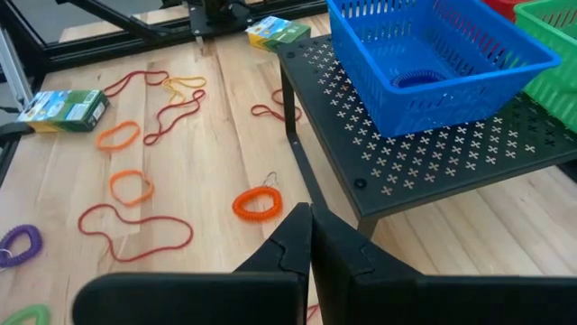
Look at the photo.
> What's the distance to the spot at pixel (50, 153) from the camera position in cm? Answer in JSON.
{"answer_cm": 42.9}
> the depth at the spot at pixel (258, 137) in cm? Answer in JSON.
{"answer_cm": 42.1}
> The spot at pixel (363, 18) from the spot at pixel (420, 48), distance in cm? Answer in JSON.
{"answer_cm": 6.3}
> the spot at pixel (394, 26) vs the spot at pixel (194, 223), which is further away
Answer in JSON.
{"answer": "spot at pixel (194, 223)"}
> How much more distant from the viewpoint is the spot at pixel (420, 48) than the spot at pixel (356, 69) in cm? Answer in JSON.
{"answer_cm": 5.6}
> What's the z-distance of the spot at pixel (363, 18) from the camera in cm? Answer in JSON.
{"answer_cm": 27.9}
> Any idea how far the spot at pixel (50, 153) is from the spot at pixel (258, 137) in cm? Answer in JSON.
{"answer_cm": 31.0}
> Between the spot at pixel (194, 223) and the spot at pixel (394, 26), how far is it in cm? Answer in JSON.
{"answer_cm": 30.4}
